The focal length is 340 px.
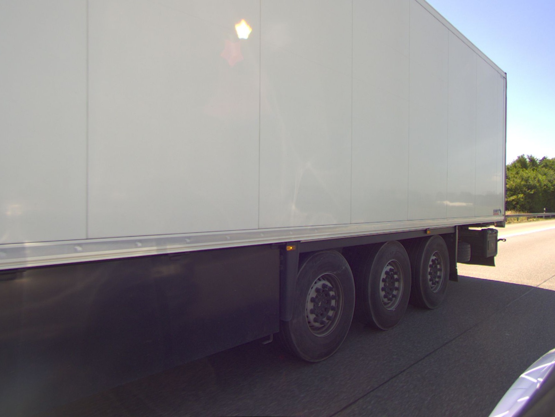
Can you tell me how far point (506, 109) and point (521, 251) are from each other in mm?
6447

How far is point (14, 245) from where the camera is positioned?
4.85 ft

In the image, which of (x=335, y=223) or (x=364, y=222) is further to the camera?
(x=364, y=222)

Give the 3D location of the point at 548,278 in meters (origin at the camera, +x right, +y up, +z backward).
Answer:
(5.51, -1.36, -7.39)

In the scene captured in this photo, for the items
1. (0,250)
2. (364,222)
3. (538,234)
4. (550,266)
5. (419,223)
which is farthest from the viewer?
(538,234)

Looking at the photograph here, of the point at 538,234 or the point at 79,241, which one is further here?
the point at 538,234

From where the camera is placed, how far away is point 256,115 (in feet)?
8.37

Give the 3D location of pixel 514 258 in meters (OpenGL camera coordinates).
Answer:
(6.60, -1.33, -10.06)

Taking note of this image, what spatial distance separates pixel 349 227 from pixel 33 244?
2553 millimetres

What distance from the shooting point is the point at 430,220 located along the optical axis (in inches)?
185

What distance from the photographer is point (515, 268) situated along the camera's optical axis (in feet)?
27.4

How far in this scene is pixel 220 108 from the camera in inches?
92.5

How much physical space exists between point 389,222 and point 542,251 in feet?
34.7

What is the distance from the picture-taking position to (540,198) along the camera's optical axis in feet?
157

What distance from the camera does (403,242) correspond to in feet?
17.8

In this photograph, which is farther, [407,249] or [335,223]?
[407,249]

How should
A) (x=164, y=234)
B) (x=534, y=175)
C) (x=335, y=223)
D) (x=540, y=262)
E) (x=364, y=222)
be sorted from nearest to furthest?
(x=164, y=234), (x=335, y=223), (x=364, y=222), (x=540, y=262), (x=534, y=175)

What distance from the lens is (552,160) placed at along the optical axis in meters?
59.0

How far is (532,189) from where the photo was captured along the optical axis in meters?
47.0

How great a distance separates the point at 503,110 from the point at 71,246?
7.81m

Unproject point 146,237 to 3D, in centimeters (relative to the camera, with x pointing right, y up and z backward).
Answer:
(-73, -16, -188)

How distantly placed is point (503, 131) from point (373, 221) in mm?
5067

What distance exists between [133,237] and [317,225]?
1.70 metres
